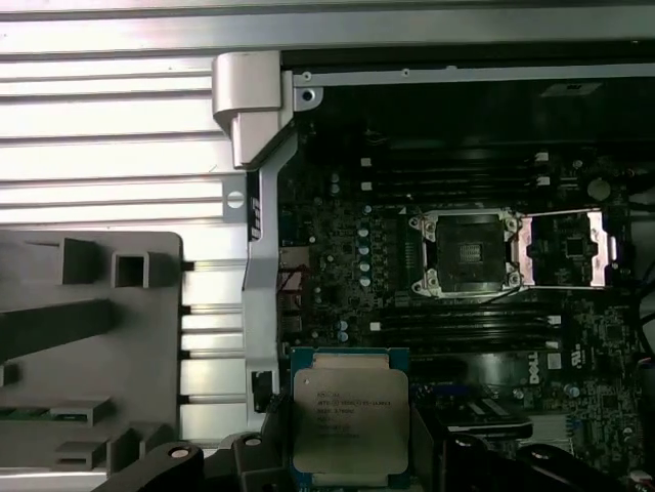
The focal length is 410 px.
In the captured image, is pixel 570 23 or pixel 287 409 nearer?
pixel 287 409

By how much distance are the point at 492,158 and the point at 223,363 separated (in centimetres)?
29.8

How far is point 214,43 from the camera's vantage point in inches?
14.76

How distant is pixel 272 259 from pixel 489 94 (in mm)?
153

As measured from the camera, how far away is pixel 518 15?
0.370 meters

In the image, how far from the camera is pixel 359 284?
1.132ft

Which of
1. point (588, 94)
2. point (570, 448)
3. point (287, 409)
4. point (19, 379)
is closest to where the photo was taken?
point (287, 409)

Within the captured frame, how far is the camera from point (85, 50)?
1.233ft

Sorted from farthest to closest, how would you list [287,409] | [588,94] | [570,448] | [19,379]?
[19,379]
[570,448]
[588,94]
[287,409]

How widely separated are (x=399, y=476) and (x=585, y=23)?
42.2 cm

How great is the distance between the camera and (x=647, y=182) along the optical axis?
0.362m

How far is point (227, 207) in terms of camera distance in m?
0.370

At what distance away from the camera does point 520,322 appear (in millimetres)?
342

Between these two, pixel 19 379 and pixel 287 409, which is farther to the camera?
pixel 19 379

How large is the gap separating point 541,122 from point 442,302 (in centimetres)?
15.9

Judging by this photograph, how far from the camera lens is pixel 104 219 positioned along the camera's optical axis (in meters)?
0.370

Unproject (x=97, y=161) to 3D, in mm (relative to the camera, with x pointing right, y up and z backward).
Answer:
(-211, 83, -372)

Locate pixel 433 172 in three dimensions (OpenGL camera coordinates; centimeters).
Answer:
(9.2, 6.8, -35.0)

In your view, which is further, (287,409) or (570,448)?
(570,448)

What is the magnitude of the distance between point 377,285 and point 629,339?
0.223 m

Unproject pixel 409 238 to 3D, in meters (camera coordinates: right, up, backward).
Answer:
(0.072, 0.011, -0.348)

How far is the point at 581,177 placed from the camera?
352 millimetres

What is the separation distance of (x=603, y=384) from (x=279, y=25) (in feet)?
1.409
